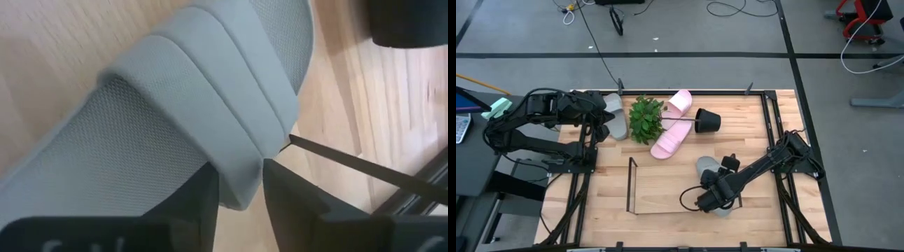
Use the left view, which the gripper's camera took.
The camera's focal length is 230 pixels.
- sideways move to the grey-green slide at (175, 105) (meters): 0.031 to the left
